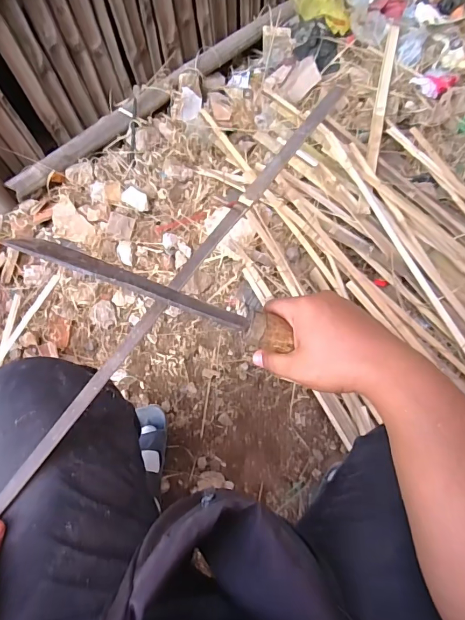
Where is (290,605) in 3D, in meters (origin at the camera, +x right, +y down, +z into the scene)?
(0.044, 0.223, 0.296)

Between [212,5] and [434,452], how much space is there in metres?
1.068

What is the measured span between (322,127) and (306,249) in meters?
0.276

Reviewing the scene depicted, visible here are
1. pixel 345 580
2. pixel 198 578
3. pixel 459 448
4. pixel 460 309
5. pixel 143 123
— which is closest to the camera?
pixel 459 448

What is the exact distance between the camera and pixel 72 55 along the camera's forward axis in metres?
0.823

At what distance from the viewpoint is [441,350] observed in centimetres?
76.1

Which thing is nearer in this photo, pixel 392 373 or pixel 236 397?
pixel 392 373

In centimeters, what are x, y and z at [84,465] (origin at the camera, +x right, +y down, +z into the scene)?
(-13.5, 14.3, 35.9)

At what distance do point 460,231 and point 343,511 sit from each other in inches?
25.96

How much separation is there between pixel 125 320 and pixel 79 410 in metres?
0.501

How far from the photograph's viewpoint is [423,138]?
0.923m

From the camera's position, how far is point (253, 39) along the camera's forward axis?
3.526 ft

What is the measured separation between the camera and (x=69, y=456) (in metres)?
0.353

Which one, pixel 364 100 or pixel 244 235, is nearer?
pixel 244 235

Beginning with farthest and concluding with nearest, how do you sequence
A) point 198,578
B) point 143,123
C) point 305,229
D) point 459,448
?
point 143,123 → point 305,229 → point 198,578 → point 459,448

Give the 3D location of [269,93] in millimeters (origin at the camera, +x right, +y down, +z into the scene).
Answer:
(86, -506, 1001)

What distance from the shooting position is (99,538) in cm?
34.4

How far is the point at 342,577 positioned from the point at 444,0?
133.7 centimetres

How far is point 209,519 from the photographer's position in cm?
28.5

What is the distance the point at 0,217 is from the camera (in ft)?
2.790

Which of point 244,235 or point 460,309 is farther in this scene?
point 244,235

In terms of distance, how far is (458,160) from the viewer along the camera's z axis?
93.4cm

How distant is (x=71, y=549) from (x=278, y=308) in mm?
276
